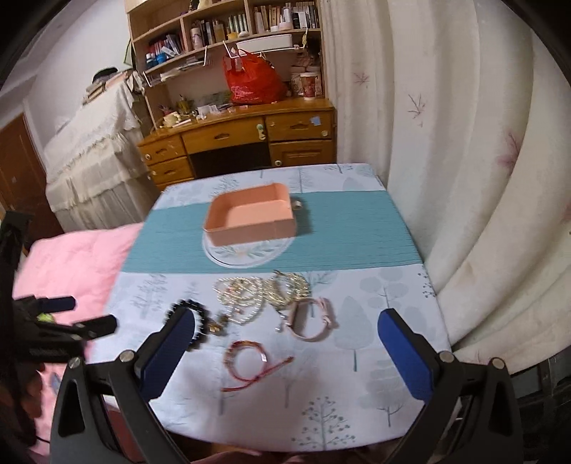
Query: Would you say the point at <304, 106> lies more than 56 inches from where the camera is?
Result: No
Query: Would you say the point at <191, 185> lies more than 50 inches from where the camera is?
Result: No
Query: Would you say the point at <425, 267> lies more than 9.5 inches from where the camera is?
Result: Yes
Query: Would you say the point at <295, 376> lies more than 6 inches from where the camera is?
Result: Yes
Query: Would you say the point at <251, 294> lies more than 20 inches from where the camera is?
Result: No
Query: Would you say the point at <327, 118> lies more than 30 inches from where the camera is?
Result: Yes
